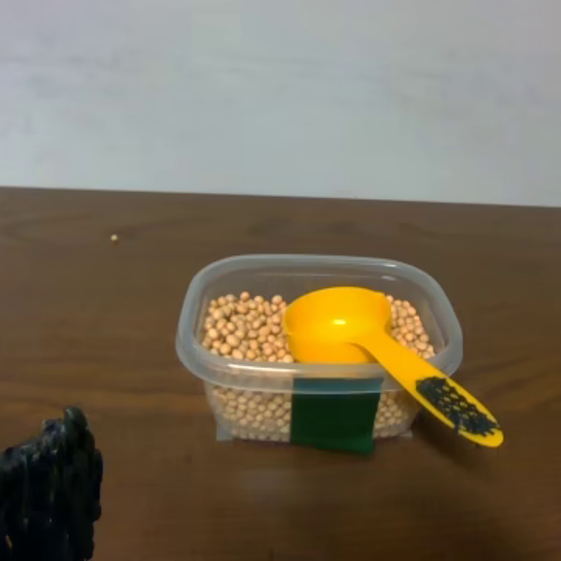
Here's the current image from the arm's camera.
| jaw tips to the yellow scoop at (338, 317) forward along the approach axis | 0.198 metres. |
